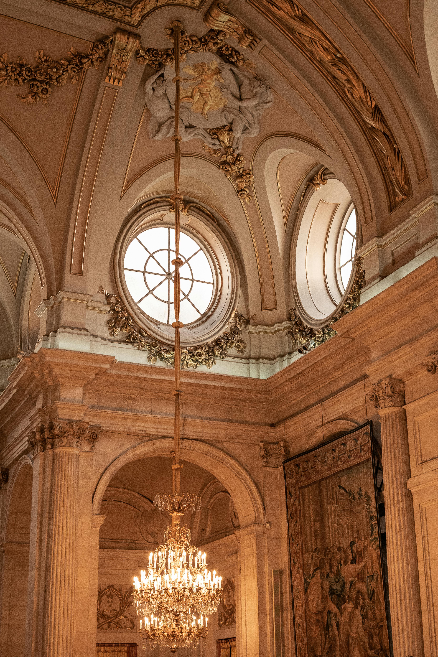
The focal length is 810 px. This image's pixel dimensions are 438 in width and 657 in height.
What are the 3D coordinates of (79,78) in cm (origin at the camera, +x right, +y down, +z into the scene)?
(-193, -346, 1124)

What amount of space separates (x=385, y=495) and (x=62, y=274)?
5.86 m

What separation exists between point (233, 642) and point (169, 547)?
22.1 feet

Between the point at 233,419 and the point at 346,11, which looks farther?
the point at 233,419

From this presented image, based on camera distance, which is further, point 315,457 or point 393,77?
point 315,457

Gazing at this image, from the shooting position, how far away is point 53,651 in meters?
10.4

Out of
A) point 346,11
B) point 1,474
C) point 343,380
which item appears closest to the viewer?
point 346,11

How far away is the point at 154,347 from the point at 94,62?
4406 mm

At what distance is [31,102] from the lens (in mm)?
11273

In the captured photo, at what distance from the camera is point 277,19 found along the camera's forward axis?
10445 millimetres

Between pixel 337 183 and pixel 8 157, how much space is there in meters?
5.04

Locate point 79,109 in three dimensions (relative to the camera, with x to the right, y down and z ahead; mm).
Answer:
(-1981, -3111, 11562)

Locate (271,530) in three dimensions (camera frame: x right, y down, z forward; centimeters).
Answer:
(81, 311, 1258)

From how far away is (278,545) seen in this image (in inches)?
493

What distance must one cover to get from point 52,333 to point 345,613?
5.77m

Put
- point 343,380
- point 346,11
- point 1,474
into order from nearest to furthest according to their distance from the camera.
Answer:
point 346,11 < point 343,380 < point 1,474

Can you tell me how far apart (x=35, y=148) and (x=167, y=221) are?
304 centimetres

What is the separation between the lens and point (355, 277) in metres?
11.5

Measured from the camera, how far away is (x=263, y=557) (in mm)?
12383

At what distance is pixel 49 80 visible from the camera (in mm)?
11164

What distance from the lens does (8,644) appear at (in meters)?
13.1

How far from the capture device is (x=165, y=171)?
12.9 metres
